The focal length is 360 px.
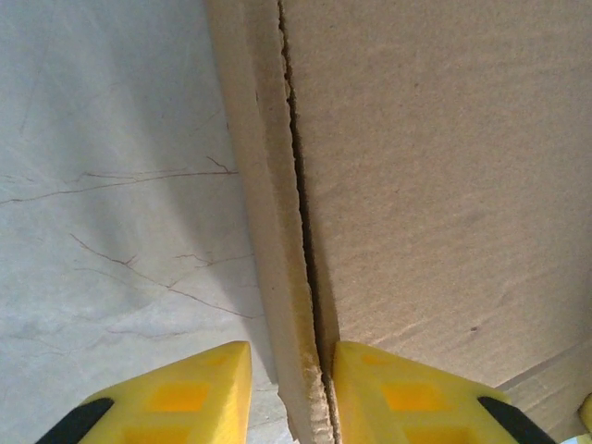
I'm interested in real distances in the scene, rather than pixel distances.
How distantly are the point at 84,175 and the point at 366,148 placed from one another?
0.260ft

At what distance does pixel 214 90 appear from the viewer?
99mm

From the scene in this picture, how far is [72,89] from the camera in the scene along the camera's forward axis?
87 millimetres

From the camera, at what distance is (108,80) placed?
0.09 meters

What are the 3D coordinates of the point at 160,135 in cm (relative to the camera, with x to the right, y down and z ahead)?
(-3.5, -2.4, 9.7)

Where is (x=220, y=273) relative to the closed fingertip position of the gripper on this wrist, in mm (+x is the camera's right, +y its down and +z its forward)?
(-23, -19, 23)

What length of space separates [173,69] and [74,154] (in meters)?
0.03

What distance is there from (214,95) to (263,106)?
24 mm

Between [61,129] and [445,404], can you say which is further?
[61,129]

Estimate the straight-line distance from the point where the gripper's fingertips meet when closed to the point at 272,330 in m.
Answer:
0.03

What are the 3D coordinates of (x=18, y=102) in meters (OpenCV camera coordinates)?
(-0.064, -0.028, 0.084)

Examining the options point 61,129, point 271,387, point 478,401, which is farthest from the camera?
point 271,387

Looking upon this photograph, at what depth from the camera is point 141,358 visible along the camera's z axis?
0.12m

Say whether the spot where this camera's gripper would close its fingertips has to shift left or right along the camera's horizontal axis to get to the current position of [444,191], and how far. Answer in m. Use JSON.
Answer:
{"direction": "right", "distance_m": 0.053}

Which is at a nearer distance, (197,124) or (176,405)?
(176,405)

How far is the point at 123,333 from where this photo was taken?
11.0 cm

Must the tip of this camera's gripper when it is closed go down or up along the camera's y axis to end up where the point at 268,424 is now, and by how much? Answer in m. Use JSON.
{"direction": "down", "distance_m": 0.044}

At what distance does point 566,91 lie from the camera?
139mm

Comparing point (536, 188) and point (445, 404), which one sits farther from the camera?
point (536, 188)

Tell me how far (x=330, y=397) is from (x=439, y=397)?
4.4cm

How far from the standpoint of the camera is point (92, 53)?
0.09 meters

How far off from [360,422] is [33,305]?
90 millimetres

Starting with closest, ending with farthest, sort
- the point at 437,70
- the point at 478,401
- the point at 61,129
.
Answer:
1. the point at 478,401
2. the point at 61,129
3. the point at 437,70

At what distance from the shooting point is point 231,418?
0.07 m

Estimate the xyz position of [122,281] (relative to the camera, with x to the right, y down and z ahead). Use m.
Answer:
(-0.049, 0.017, 0.105)

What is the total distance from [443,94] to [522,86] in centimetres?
3.7

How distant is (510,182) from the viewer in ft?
0.46
